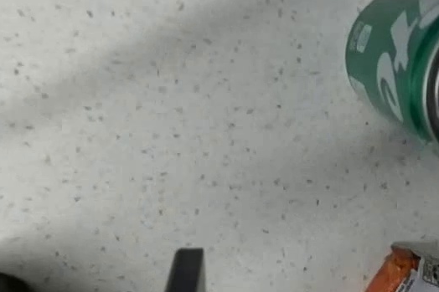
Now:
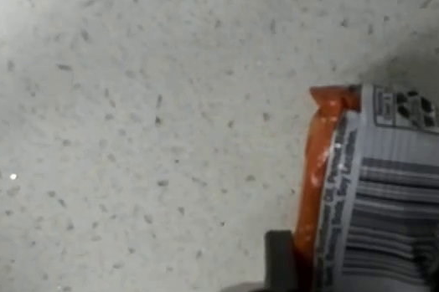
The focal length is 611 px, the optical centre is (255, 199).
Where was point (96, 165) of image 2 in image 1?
[261, 286]
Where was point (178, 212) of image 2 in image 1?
out of view
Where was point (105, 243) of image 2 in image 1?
out of view
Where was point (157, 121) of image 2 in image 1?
[305, 269]
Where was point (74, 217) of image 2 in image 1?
out of view
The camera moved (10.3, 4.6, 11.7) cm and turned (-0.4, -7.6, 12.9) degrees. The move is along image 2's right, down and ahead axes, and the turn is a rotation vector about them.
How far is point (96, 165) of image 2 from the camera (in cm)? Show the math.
Match in image 1: (261, 286)
Lens distortion: small
With the camera's turn undone = (261, 286) rotated by (0.4, 7.6, -12.9) degrees = (361, 270)
Disparity in x = 361 - 96 = 265 px
Pixels from centre = 361 - 255 = 106 px
Depth = (focal length × move right - pixels from centre × move ahead) / disparity = (611 × 10.3 - 106 × 11.7) / 265 = (6293.3 - 1240.2) / 265 = 5053.1 / 265 = 19.1 cm
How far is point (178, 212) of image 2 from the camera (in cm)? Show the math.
Match in image 1: out of view, so can't triangulate
Depth by eye ≈ 19.9 cm
